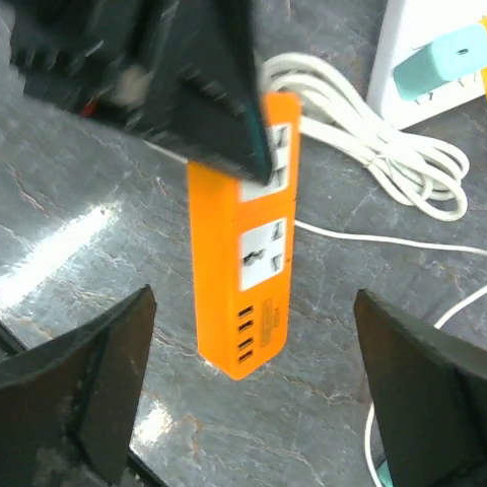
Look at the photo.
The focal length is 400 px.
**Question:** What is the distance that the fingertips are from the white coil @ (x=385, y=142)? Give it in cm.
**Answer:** 18.6 cm.

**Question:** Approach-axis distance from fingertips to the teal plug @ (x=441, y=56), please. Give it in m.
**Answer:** 0.158 m.

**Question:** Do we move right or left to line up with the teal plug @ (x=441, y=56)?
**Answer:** Right.

